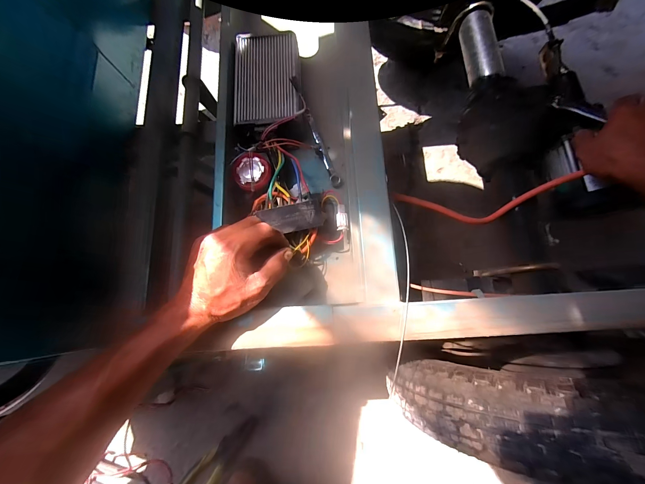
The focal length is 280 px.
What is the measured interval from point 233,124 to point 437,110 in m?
0.71

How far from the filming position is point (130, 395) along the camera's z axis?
248 mm

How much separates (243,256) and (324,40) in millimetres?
418

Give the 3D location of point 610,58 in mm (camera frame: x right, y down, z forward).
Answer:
(834, -530, 805)

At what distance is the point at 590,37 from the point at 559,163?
2.327ft

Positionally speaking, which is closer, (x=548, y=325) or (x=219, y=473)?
(x=548, y=325)

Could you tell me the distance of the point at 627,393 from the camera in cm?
20.9

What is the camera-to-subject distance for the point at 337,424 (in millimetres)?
548

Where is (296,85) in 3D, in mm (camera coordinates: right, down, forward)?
(-36, -223, 396)

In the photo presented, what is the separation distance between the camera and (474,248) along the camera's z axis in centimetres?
63.7

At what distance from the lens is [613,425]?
0.660ft

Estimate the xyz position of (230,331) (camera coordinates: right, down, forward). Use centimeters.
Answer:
(-10.2, 9.9, 30.8)

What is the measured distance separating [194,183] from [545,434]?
1.612 ft

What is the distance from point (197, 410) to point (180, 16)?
2.351ft

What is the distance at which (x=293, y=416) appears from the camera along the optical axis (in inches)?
22.12

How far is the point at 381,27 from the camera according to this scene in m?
0.74

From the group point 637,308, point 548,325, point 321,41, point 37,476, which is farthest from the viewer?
point 321,41

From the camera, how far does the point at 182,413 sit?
55.4 centimetres

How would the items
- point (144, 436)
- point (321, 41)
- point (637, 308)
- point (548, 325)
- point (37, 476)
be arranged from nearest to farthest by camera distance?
point (37, 476), point (548, 325), point (637, 308), point (321, 41), point (144, 436)

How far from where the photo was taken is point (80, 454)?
0.22 metres

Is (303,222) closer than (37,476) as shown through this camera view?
No

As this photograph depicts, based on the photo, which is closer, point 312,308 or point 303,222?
point 312,308

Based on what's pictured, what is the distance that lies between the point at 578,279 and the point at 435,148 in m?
0.44
